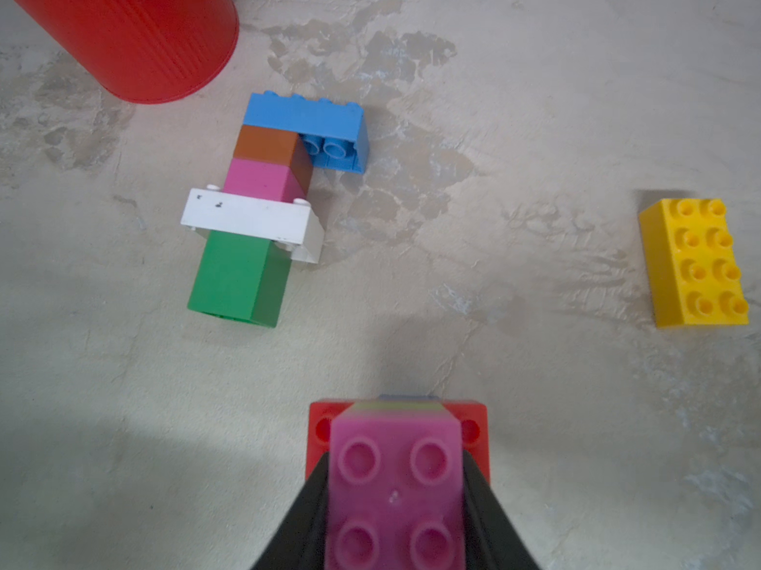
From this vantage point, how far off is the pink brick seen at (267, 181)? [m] ~0.173 m
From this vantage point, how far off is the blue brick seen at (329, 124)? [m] ~0.179 m
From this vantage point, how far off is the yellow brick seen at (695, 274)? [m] ~0.171 m
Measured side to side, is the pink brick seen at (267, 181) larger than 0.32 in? yep
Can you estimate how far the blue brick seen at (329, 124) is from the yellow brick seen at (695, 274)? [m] ~0.207 m
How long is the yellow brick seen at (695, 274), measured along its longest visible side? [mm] ~64 mm
